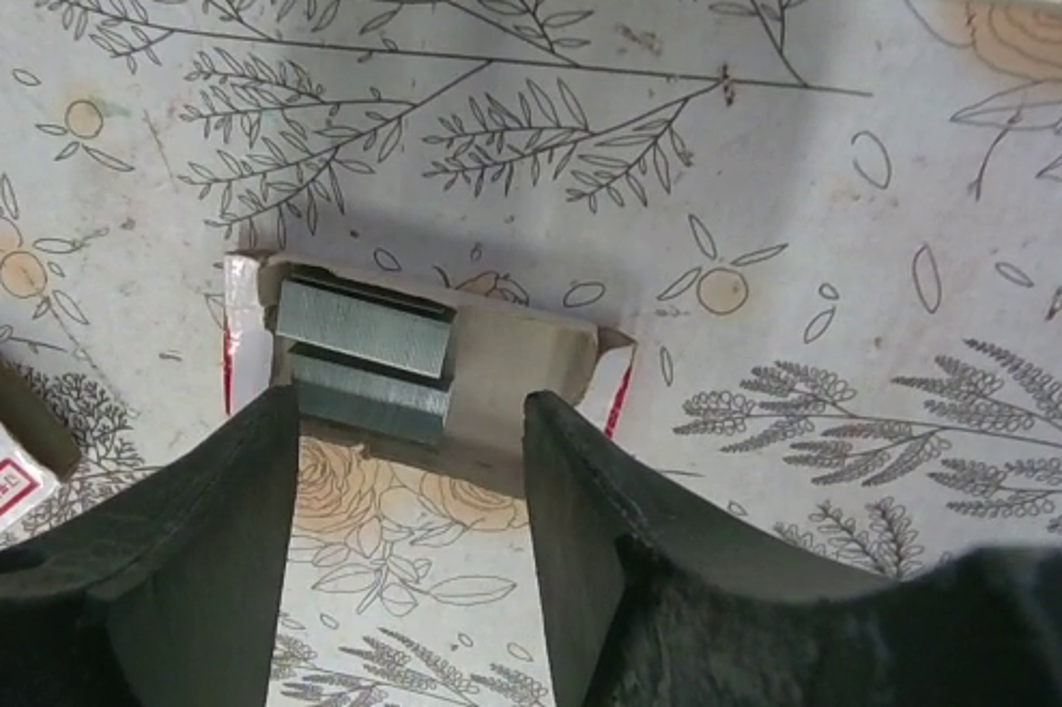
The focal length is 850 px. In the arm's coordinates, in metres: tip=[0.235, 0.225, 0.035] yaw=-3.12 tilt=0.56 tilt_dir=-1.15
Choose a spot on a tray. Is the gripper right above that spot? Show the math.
Tray: at (525, 359)
Where the gripper would land: (437, 363)
Offset right in the picture ≈ 0.017 m
Offset up in the picture ≈ 0.000 m
Picture right, in the arm's axes = (cos(yaw), sin(yaw)) = (cos(-3.12), sin(-3.12)) = (-1.000, -0.022)
Picture up, in the arm's axes = (-sin(yaw), cos(yaw)) = (0.022, -1.000)
Move = offset right × picture right + offset up × picture up = 0.017 × (-1.000, -0.022) + 0.000 × (0.022, -1.000) = (-0.017, 0.000) m
Goal = tip + move = (0.235, 0.225) + (-0.017, 0.000) = (0.218, 0.225) m
Length of the move = √((-0.017)² + 0.000²) = 0.017 m
Lined up (within 0.02 m)? 0.017 < 0.02, so yes
